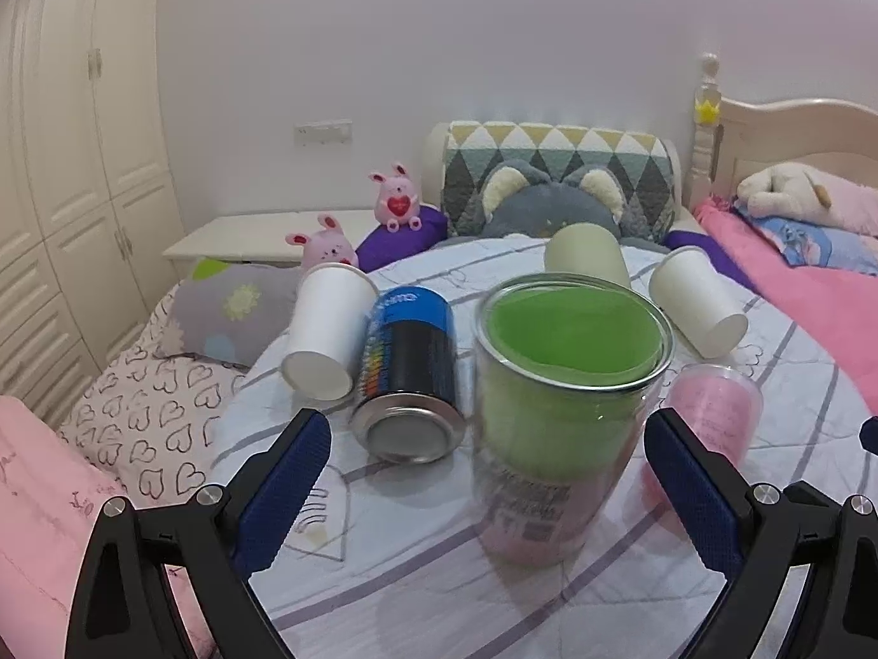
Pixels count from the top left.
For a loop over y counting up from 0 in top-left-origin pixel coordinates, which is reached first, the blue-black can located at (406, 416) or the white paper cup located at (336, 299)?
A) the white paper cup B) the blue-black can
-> A
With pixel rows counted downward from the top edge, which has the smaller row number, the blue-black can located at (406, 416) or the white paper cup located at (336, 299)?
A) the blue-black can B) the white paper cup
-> B
